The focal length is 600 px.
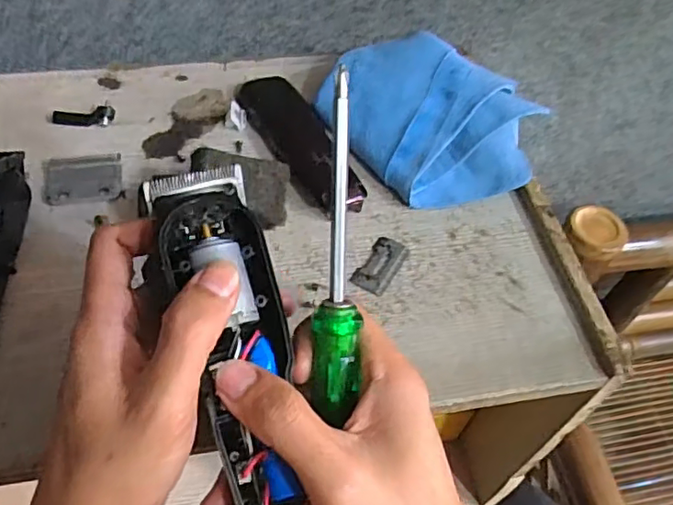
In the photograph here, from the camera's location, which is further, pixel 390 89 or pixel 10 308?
pixel 390 89

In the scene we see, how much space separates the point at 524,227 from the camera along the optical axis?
38.8 centimetres

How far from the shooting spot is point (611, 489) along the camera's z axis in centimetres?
73.5

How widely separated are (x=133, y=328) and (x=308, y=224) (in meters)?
0.15

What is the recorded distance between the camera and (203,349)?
23.7 cm

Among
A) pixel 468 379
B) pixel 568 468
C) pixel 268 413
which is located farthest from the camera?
pixel 568 468

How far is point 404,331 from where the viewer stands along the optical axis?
345mm

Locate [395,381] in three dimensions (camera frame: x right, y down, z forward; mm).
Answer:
(25, 55, 257)

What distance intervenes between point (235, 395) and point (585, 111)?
1.757 feet

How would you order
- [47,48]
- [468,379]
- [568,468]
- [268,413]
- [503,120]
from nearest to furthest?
[268,413], [468,379], [503,120], [47,48], [568,468]

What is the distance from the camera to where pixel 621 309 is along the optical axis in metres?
0.87

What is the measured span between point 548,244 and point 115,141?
297 mm

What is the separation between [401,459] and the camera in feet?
0.79

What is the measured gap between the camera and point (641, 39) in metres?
0.58

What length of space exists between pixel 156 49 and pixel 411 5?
0.711 ft

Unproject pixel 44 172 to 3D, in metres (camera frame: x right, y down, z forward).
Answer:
(-0.191, -0.053, 0.391)

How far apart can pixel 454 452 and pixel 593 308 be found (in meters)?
0.29

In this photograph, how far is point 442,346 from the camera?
0.34m

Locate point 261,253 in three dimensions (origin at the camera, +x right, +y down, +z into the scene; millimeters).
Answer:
(-34, 1, 269)

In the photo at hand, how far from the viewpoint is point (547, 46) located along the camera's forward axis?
1.834 feet

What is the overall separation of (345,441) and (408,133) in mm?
224

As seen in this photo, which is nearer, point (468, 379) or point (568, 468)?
point (468, 379)
